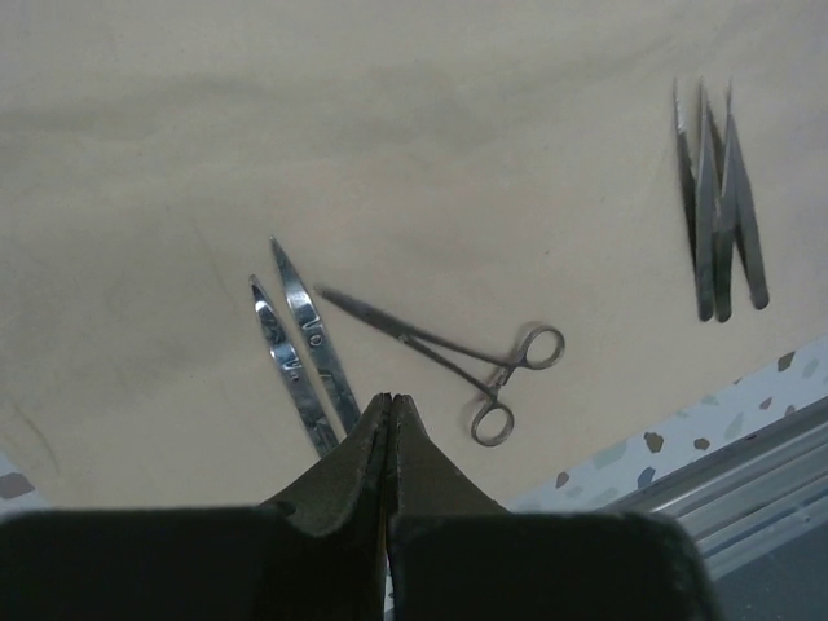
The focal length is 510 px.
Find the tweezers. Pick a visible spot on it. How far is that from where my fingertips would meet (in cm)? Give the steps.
Where the fingertips would meet: at (394, 398), depth ≈ 14.8 cm
Tweezers: at (719, 216), depth ≈ 26.0 cm
Ahead = object depth − fingertip depth = 26.0 − 14.8 = 11.2 cm
Right of the fingertips ≈ 16.3 cm
Down from the fingertips ≈ -7.5 cm
Straight-line distance = √(ahead² + right² + down²) = √(11.2² + 16.3² + (-7.5)²) = 21.2 cm
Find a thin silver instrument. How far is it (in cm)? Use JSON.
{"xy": [282, 352], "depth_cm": 22.3}
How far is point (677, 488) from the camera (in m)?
0.325
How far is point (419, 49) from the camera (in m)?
0.199
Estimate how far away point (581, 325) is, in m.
0.262
